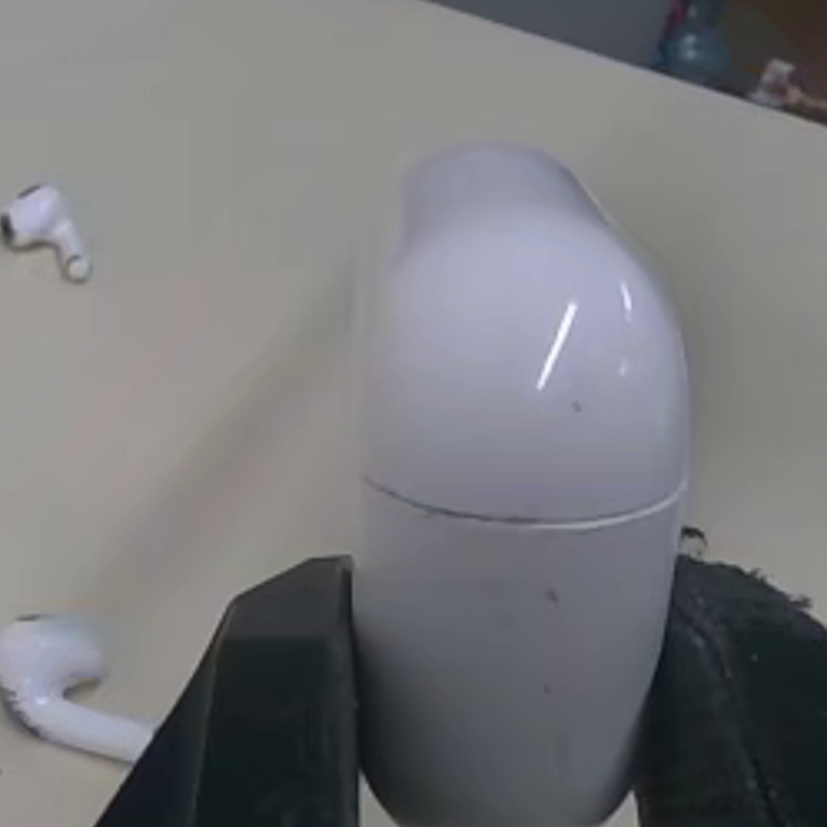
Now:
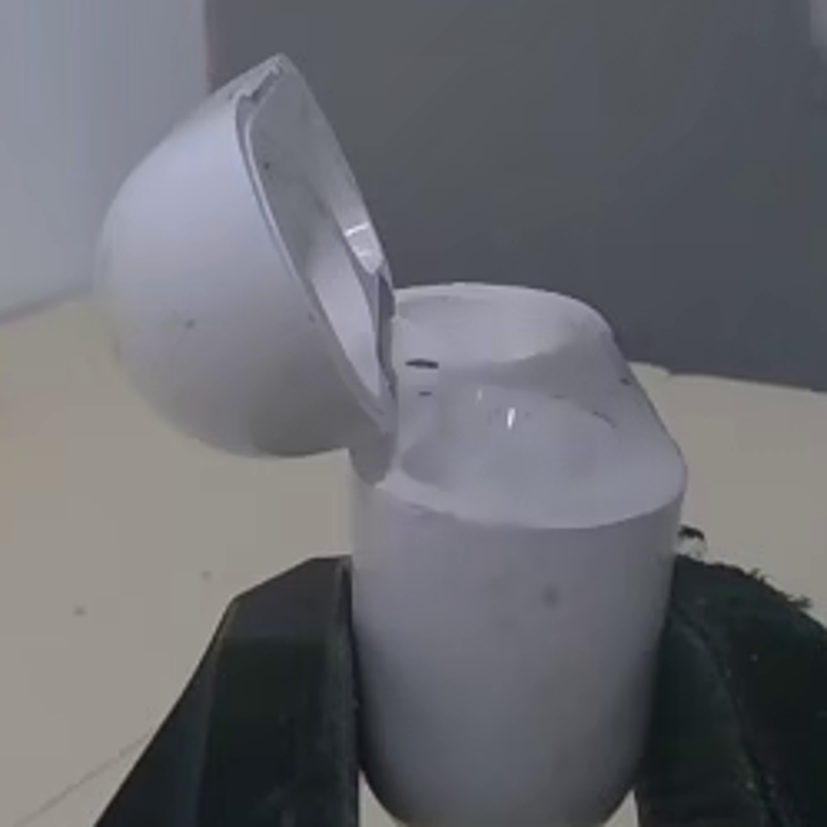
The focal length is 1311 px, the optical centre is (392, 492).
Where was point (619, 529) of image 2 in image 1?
moved
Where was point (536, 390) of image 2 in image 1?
moved
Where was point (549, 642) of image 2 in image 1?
moved
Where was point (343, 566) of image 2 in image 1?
on the gripper
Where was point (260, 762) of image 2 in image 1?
on the gripper
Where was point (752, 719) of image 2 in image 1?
on the gripper
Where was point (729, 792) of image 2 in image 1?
on the gripper
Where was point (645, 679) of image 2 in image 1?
on the gripper
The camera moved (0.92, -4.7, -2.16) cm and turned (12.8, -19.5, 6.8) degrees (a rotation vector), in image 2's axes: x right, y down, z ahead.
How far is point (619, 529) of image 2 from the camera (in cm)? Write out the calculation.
In image 1: it moved, so can't triangulate
Estimated depth: about 7.6 cm
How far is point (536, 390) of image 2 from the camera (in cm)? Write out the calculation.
In image 1: it moved, so can't triangulate
Estimated depth: about 8.0 cm
